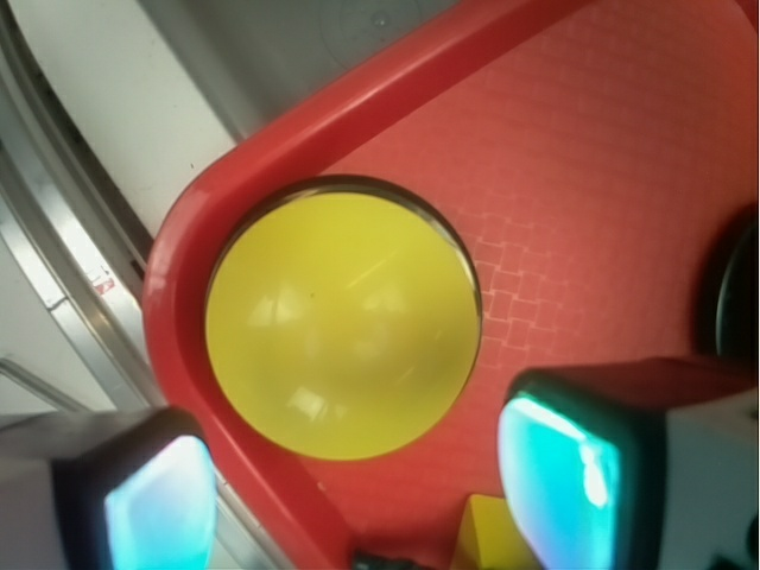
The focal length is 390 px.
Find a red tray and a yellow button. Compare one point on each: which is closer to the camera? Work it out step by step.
Red tray: pixel (578, 133), depth: about 12.8 cm
Yellow button: pixel (344, 308), depth: about 9.5 cm
Comparison: 9.5 < 12.8
Closer to the camera: yellow button
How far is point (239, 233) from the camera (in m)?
0.10
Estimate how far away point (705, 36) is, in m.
0.12
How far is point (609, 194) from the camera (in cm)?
12.9
